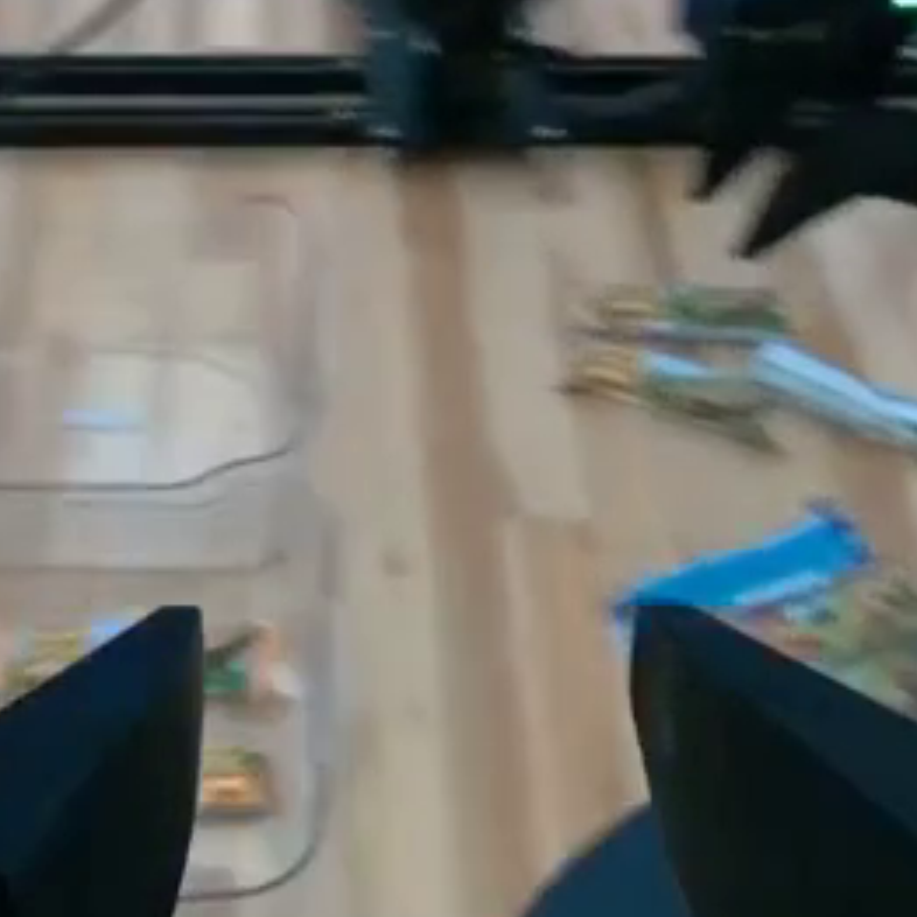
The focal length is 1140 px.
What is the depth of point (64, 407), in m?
0.634
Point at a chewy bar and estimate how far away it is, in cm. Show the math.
Location: (701, 393)
Endpoints: (576, 358), (760, 415)
Apparent span = √((760 − 576)² + (415 − 358)²) = 193 px
True span ≈ 10.6 cm
Distance from the camera = focal length × true span ÷ apparent span = 1140 × 10.6 ÷ 193 = 62.6 cm
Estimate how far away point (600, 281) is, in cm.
69.8
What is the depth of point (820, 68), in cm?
50.1
